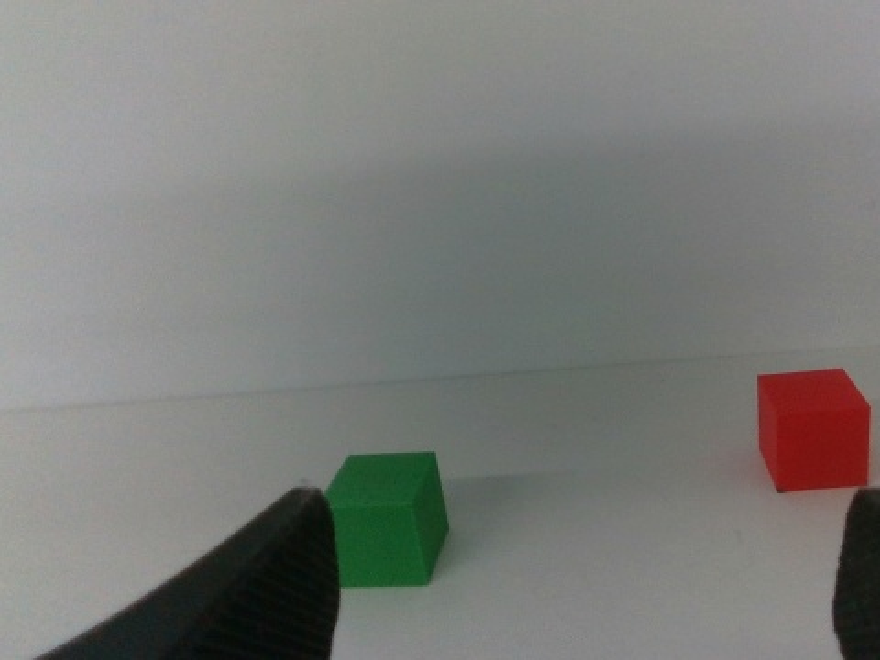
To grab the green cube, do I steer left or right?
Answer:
left
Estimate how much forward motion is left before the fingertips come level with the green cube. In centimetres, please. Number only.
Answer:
25.9
